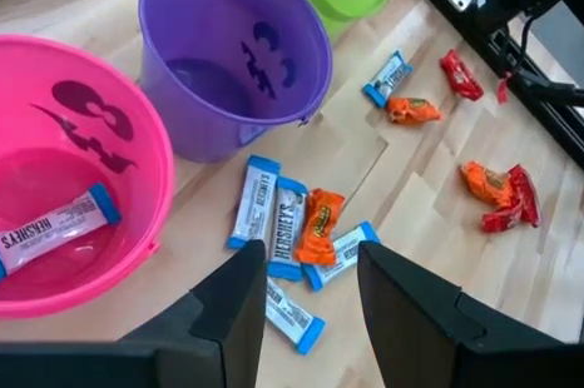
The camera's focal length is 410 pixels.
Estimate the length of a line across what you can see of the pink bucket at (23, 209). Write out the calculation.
Actual span ≈ 14.8 cm
Edges: (23, 35), (23, 317)
Apparent span = 317 − 35 = 282 px
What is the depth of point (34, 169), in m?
0.30
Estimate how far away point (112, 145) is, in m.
0.29
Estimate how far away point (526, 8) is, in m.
0.56
